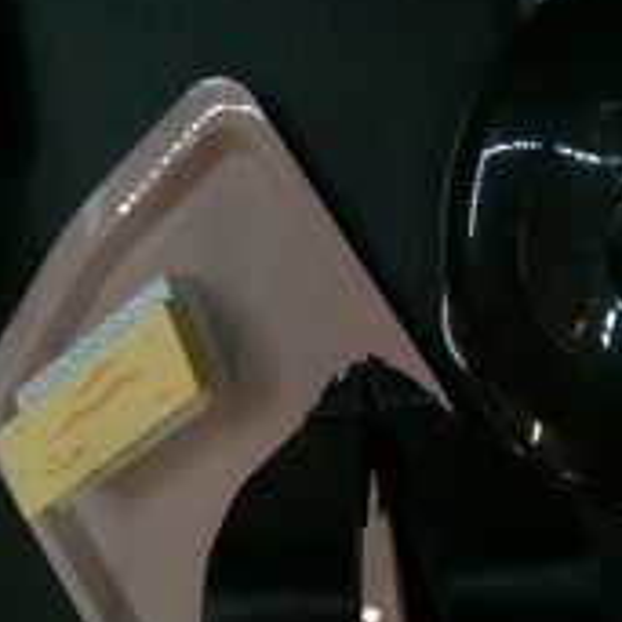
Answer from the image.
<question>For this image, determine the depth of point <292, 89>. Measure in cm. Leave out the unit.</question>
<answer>19.4</answer>
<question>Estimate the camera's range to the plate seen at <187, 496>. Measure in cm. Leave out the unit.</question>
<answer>21.2</answer>
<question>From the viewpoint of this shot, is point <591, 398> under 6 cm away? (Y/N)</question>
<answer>N</answer>
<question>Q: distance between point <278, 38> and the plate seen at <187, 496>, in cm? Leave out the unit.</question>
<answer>12.6</answer>
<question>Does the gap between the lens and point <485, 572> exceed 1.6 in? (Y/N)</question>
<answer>Y</answer>
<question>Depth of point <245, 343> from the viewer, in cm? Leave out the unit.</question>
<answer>20.3</answer>
